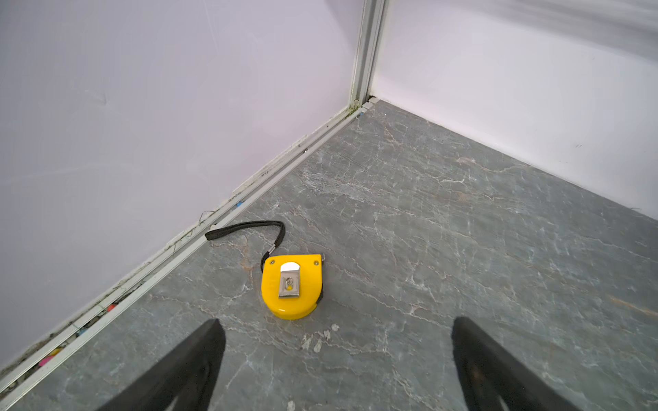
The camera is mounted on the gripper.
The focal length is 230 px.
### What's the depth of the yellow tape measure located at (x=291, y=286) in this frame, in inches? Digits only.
8.4

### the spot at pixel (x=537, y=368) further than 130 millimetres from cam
yes

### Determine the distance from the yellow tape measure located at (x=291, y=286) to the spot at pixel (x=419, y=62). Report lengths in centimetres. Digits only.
46.2

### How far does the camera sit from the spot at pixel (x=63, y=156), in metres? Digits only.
0.181

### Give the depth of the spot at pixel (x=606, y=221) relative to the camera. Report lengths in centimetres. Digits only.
33.8

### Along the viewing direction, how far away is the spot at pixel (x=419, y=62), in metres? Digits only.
0.457

